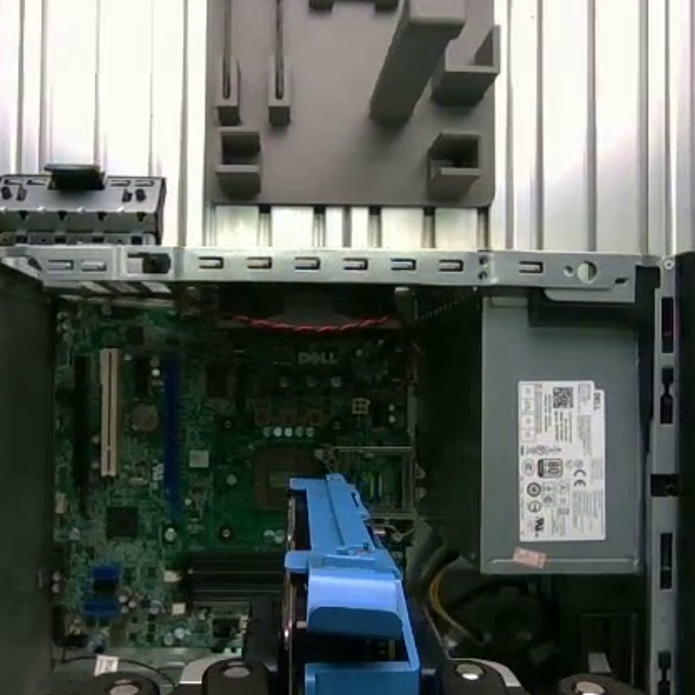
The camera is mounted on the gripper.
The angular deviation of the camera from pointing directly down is 7 degrees.
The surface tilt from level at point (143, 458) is 3 degrees.
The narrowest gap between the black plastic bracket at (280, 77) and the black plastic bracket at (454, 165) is 0.099 m.
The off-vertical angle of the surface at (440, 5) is 85 degrees.
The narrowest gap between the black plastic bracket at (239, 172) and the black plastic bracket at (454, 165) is 0.116 m.
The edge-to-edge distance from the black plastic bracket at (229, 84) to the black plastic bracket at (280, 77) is 0.020 m.
